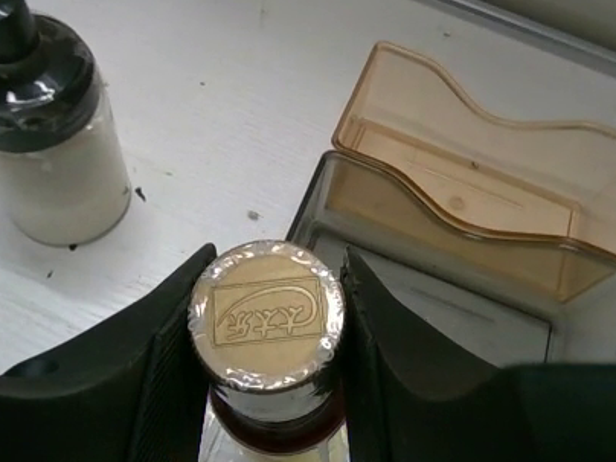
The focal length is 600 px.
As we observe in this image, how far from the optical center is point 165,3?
40.4 cm

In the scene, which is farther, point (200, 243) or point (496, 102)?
point (496, 102)

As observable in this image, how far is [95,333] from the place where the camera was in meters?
0.09

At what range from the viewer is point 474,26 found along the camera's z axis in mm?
435

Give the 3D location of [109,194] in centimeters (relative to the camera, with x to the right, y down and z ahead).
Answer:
(-10.0, -1.9, 30.0)

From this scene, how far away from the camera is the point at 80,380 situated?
0.07 m

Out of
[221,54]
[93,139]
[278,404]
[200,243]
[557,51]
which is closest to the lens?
[278,404]

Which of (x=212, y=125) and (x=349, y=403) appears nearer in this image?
(x=349, y=403)

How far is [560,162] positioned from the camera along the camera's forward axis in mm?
353

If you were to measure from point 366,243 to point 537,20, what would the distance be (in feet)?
0.91

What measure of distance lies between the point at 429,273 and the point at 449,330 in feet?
0.11

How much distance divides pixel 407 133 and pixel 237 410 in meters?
0.29

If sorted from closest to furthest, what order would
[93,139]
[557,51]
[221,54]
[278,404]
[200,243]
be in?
[278,404]
[93,139]
[200,243]
[221,54]
[557,51]

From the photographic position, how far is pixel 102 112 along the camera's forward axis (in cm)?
25.7

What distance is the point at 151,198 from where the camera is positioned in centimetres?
33.6

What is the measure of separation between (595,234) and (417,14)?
0.20m

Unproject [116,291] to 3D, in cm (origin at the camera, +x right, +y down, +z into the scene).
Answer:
(-9.9, 3.1, 31.0)

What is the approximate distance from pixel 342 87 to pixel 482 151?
0.10m

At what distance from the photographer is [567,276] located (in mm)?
315

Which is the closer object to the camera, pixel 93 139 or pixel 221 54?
pixel 93 139

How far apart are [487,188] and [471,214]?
0.02m

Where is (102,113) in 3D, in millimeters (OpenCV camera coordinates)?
(-90, -51, 258)

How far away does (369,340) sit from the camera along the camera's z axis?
91 millimetres
